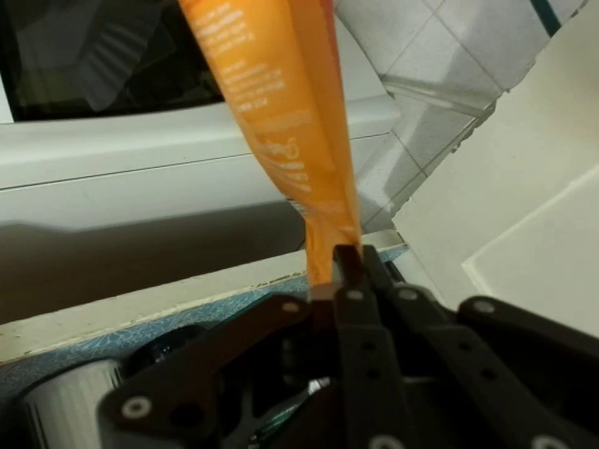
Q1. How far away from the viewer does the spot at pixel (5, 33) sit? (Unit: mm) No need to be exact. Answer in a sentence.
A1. The range from the camera to the spot at pixel (5, 33) is 288 millimeters.

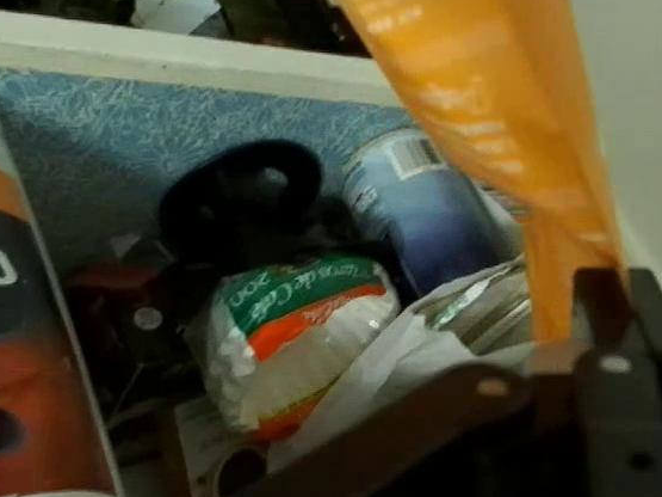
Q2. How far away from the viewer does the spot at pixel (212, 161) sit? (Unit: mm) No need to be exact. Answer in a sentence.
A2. The range from the camera to the spot at pixel (212, 161) is 570 millimeters.

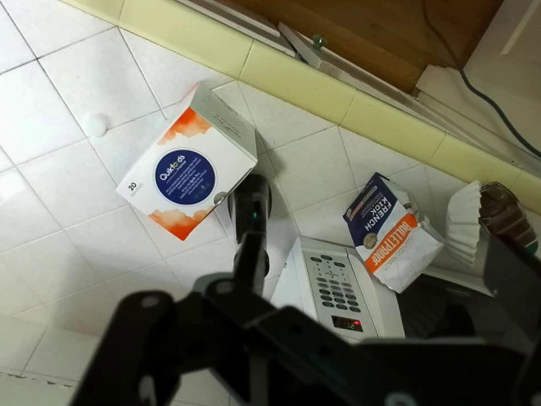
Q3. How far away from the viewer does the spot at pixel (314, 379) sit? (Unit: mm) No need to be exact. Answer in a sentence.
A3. The range from the camera to the spot at pixel (314, 379) is 78 millimeters.

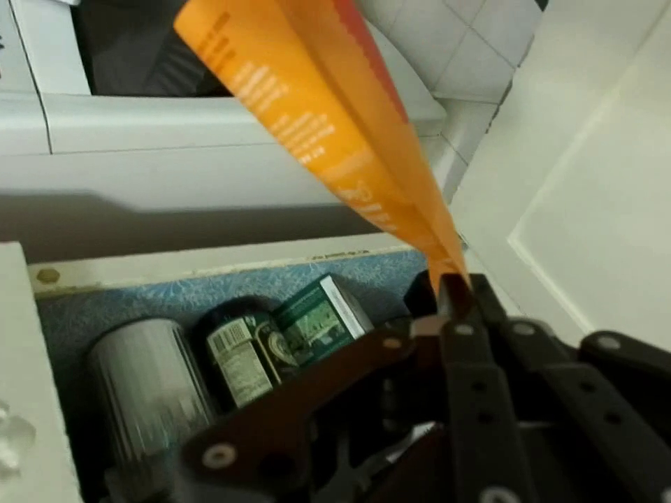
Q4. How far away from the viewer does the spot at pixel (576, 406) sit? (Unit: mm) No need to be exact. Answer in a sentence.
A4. The range from the camera to the spot at pixel (576, 406) is 89 millimeters.

